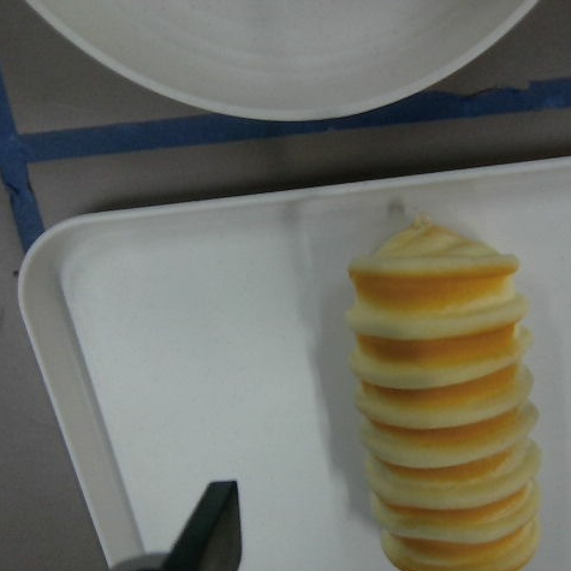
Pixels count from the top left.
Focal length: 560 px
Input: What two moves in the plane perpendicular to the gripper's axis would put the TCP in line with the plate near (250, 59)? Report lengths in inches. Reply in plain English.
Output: Move the gripper 2 inches to the left and 5 inches up.
